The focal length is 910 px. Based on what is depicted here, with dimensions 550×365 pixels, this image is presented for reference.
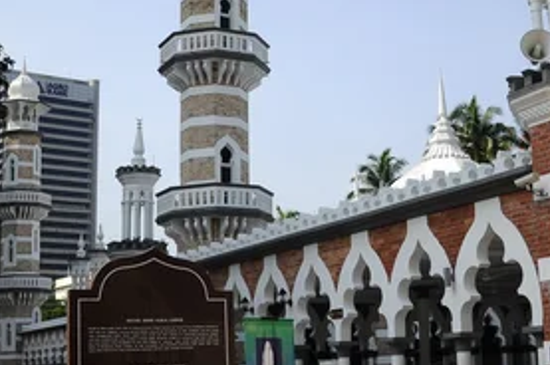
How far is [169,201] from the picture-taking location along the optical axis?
3162cm

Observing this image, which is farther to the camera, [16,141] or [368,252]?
[16,141]

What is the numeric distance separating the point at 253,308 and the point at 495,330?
9356mm

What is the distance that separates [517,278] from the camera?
18.1m

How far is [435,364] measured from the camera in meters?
28.5

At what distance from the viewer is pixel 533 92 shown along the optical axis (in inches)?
504

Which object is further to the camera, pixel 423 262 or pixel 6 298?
pixel 6 298

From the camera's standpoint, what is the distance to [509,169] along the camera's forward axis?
13.6 meters

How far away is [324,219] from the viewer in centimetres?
1814

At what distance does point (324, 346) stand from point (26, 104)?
148ft

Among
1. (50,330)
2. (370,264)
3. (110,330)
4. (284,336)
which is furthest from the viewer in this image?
(50,330)

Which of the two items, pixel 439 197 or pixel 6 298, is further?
pixel 6 298

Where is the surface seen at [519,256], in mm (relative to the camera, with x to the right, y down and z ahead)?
(3645, 1115, 13400)

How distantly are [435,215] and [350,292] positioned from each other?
2.95 m

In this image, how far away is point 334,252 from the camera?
18177mm

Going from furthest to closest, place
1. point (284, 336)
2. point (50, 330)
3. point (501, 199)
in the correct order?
point (50, 330) → point (501, 199) → point (284, 336)

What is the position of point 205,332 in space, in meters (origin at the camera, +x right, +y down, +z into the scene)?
(-0.53, 1.16, 7.15)

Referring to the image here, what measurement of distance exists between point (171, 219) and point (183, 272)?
2445 centimetres

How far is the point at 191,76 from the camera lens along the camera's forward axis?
1275 inches

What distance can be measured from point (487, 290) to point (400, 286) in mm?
4348

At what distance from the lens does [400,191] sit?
1593 cm

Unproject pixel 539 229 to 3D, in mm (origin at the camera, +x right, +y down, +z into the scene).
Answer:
(3828, 679, 12984)

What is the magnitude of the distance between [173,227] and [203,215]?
1.45m
